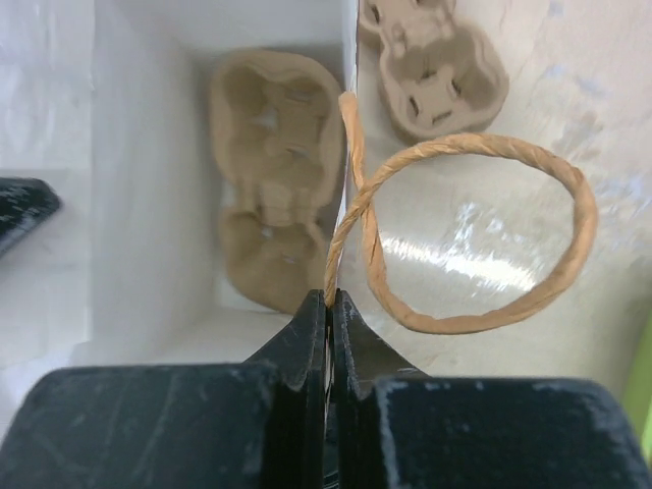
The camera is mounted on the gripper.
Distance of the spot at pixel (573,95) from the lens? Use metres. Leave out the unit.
0.416
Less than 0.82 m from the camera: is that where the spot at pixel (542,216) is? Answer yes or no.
Yes.
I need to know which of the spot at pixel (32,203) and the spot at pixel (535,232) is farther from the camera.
spot at pixel (535,232)
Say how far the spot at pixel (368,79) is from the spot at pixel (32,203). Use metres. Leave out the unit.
0.372
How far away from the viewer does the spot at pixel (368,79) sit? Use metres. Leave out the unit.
0.440
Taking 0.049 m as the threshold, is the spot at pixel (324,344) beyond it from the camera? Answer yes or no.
Yes.
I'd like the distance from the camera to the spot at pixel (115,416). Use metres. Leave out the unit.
0.031
